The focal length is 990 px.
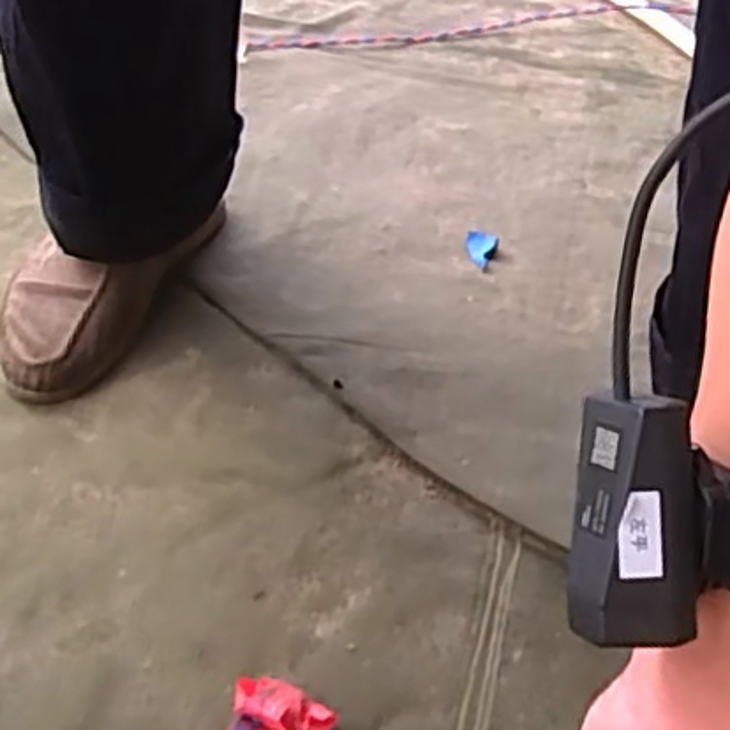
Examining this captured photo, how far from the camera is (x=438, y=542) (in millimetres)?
592

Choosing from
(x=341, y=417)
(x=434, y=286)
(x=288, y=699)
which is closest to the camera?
(x=288, y=699)

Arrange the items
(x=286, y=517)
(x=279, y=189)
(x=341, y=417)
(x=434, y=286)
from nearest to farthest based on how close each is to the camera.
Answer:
(x=286, y=517) < (x=341, y=417) < (x=434, y=286) < (x=279, y=189)

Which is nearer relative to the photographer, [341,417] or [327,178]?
[341,417]

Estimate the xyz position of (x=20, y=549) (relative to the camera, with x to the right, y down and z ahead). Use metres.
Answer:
(-0.193, 0.101, 0.581)

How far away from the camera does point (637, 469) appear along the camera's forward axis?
0.940 ft

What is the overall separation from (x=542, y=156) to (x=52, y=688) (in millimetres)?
600

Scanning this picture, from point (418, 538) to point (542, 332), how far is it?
0.670 feet

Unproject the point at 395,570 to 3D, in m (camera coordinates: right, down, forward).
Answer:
(0.018, 0.113, 0.576)

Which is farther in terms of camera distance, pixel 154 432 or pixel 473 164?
pixel 473 164

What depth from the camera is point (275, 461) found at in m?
0.631

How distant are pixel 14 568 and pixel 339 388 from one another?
22.2 centimetres

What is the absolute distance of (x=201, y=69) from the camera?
601mm

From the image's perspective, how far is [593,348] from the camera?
0.707 metres

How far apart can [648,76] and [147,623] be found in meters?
0.741

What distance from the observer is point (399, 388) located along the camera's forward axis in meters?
0.675

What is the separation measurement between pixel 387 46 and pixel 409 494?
0.614m

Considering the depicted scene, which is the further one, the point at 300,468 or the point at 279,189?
the point at 279,189

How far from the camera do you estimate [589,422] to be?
303mm

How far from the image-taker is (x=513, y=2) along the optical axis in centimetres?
115.6

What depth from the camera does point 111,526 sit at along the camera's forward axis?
597mm

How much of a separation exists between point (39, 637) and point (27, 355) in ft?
0.672

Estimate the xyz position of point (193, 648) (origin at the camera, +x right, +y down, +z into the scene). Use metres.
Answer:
(-0.088, 0.143, 0.536)
